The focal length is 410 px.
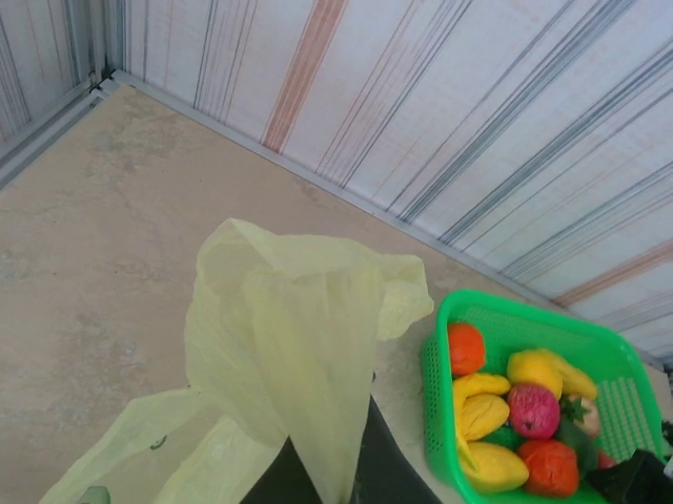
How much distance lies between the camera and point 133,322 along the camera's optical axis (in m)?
0.46

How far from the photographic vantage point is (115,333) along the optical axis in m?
0.45

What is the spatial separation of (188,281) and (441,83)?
16.21 inches

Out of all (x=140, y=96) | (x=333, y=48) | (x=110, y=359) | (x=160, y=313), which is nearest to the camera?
(x=110, y=359)

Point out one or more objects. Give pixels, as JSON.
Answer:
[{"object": "plastic bag", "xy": [300, 345]}]

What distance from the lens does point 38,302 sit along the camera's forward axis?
433 mm

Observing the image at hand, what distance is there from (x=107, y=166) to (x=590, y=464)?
77.4 cm

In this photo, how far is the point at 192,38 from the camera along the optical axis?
580 millimetres

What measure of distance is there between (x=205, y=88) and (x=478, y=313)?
542 mm

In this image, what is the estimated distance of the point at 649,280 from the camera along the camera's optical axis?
2.241 feet

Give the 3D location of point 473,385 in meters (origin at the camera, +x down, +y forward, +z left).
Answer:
(0.187, 0.558, -0.193)

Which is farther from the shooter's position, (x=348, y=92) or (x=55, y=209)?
(x=348, y=92)

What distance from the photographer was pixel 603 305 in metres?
0.76

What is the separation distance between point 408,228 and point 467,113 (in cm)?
23.3

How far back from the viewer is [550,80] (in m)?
0.49

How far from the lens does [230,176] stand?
2.015ft

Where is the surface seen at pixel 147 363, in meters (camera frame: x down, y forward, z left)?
(0.126, 0.447, 0.203)

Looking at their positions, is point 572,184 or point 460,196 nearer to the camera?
point 572,184
